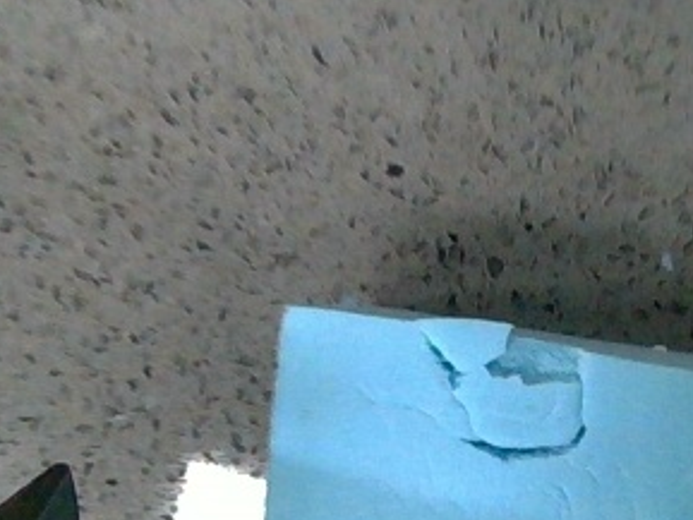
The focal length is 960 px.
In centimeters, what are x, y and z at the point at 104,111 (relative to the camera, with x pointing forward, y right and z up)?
(18.1, -4.5, 2.8)

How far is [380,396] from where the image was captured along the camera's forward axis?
0.345 feet

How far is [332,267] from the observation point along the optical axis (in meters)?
0.169

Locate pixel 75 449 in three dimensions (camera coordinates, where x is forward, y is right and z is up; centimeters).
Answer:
(17.8, -5.0, -3.5)

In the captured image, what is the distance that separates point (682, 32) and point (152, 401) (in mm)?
113

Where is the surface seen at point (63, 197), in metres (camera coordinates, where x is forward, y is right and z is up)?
(0.182, -0.053, 0.012)

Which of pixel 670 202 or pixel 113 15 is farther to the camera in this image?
pixel 113 15

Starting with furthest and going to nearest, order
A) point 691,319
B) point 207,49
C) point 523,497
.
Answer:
point 207,49, point 691,319, point 523,497

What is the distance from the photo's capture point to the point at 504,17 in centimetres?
16.5

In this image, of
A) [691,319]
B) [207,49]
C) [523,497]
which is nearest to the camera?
[523,497]

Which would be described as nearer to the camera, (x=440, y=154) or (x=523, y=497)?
(x=523, y=497)

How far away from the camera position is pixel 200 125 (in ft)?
0.579

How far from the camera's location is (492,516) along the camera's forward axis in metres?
0.101

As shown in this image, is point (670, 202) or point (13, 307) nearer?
point (670, 202)

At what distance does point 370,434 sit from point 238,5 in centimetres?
9.9

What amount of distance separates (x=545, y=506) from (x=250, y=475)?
81 mm

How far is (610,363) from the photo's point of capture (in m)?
0.102

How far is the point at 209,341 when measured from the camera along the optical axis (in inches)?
6.83

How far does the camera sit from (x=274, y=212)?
0.172 metres

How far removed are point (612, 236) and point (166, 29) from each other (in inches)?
3.51

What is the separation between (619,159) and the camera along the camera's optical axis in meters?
0.159

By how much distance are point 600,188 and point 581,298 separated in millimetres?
19

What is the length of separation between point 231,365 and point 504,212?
0.183ft
